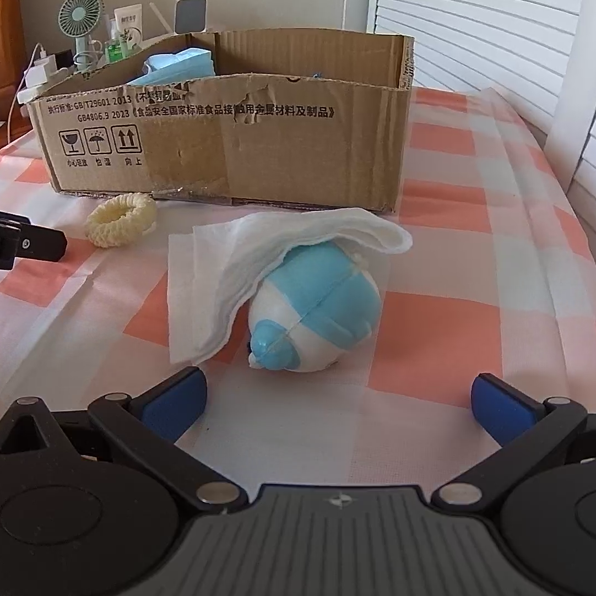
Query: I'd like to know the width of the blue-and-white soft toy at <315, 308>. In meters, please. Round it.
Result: About 0.04 meters.
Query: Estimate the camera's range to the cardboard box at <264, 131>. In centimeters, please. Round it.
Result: About 21 centimeters.
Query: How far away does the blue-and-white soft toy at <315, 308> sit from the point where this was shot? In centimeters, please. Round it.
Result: About 13 centimeters.
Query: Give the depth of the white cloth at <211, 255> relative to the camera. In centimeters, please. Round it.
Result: About 20 centimeters.
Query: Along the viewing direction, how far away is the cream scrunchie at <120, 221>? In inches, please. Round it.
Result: About 8 inches.
